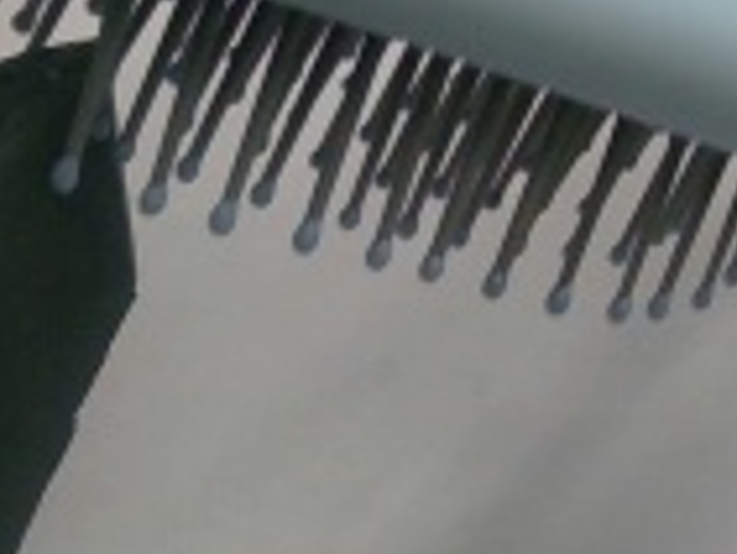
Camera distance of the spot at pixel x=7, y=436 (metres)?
0.087 m
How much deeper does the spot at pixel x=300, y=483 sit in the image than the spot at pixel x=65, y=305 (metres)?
0.093 m
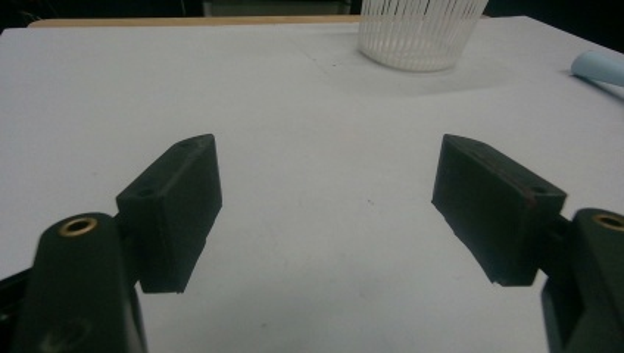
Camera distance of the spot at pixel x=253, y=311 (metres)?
0.133 m
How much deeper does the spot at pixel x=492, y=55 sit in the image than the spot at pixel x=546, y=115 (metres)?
0.122 m
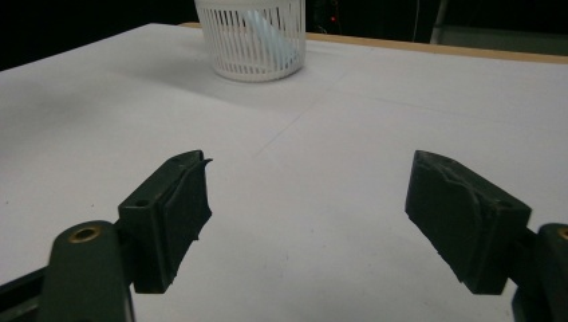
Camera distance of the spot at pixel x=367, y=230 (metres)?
0.170 m
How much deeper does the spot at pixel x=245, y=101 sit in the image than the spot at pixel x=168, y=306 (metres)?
0.166 m
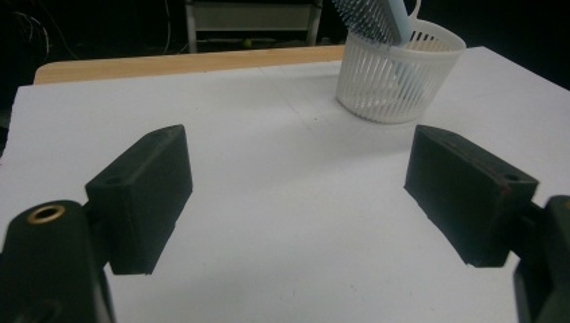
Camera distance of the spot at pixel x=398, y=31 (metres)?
0.277 m
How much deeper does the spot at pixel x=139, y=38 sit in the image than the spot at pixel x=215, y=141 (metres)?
1.125 m
